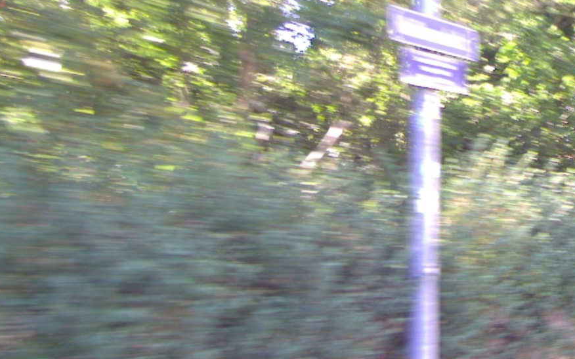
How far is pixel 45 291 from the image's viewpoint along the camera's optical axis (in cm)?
310

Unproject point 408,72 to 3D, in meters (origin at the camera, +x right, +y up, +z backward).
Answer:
(0.73, 0.62, -3.90)

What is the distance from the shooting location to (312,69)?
3.96m

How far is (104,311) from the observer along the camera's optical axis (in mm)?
3032

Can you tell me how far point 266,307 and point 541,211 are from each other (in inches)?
98.6

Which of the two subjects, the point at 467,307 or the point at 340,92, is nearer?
the point at 467,307

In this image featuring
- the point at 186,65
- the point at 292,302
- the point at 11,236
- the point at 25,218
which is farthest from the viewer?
the point at 186,65

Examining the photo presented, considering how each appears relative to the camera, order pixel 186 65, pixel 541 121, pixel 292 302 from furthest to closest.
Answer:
pixel 541 121 > pixel 186 65 > pixel 292 302

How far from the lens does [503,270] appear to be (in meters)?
4.65

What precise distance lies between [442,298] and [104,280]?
84.4 inches

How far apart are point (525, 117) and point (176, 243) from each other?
16.2 feet

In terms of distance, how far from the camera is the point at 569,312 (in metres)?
4.85

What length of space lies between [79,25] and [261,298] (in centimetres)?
165

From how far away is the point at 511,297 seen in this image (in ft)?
14.9

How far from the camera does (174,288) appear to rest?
3.25 m

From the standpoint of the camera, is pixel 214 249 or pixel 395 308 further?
pixel 395 308

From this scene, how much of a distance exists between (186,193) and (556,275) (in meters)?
2.82

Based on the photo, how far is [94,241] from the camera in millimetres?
3162

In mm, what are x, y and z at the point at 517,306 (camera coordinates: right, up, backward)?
(1742, -927, -4703)

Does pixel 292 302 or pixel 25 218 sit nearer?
pixel 25 218

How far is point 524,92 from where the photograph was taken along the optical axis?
27.6 feet

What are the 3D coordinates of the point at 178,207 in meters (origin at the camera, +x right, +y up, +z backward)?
(-0.56, -0.14, -3.62)

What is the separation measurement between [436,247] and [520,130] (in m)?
3.63
